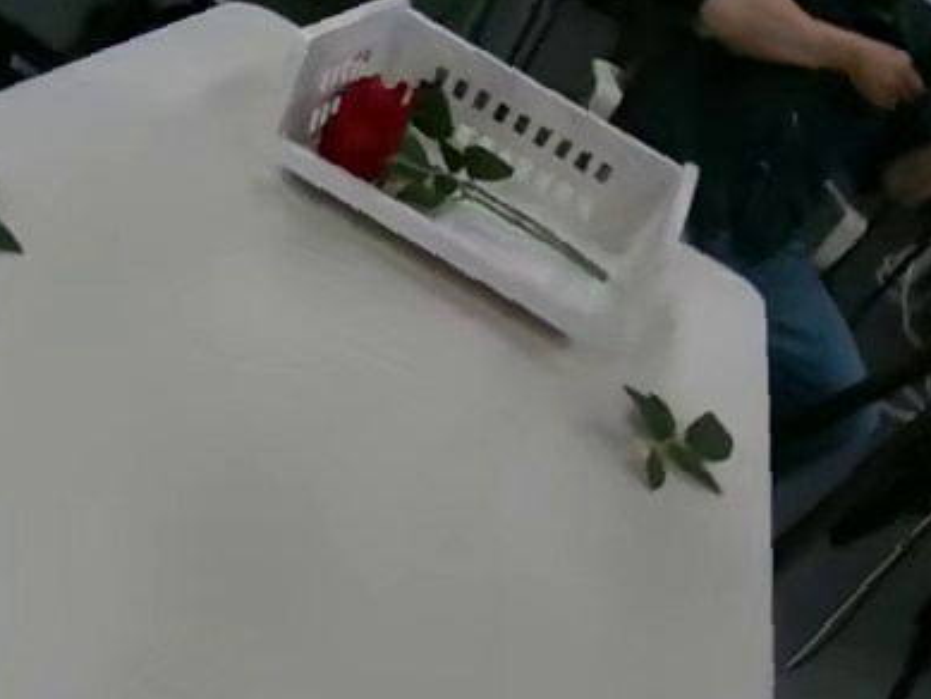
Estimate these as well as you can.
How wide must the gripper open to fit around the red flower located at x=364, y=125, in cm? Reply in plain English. A grasp on the red flower located at x=364, y=125 requires a jaw opening of about 6.2 cm.
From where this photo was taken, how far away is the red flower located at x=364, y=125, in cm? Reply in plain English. The range from the camera to the red flower located at x=364, y=125 is 81.6 cm.
